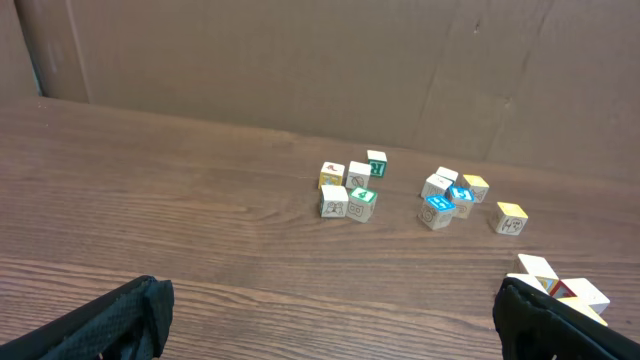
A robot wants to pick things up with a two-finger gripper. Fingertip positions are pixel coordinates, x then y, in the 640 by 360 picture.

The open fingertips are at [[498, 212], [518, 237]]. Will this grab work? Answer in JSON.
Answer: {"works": true}

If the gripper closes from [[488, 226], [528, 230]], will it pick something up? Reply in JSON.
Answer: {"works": true}

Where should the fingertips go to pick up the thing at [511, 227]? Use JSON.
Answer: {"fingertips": [[482, 213], [529, 235]]}

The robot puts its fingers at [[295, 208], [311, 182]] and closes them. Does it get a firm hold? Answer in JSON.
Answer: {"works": false, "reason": "misses"}

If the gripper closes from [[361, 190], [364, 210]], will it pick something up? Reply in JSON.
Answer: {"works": false, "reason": "finger_hits_object"}

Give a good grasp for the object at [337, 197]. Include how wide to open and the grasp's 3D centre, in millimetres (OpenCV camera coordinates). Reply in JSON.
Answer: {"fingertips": [[311, 212], [381, 218]], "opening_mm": 88, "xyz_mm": [31, 43, 399]}

